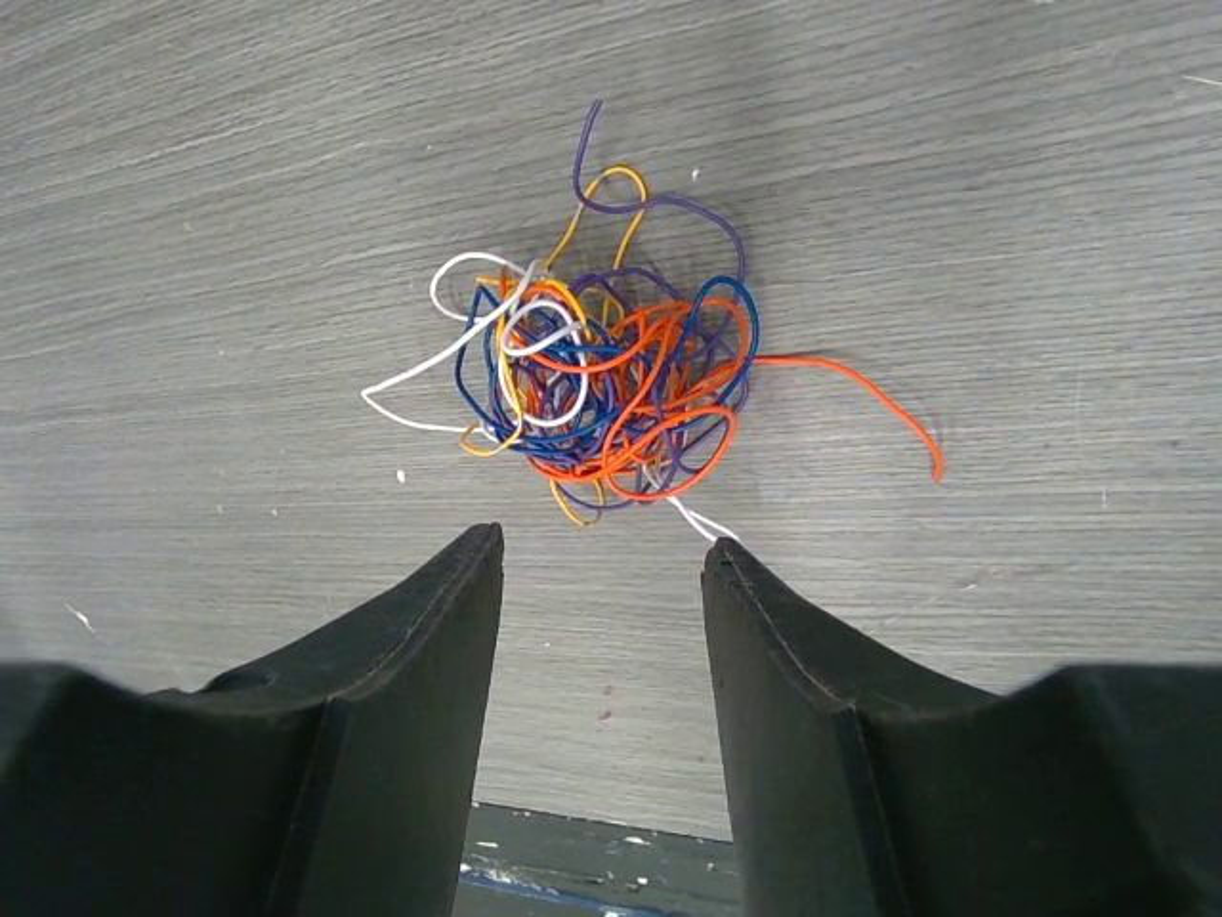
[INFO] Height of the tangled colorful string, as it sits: 5.6 centimeters.
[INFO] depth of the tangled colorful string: 22.4 centimeters.
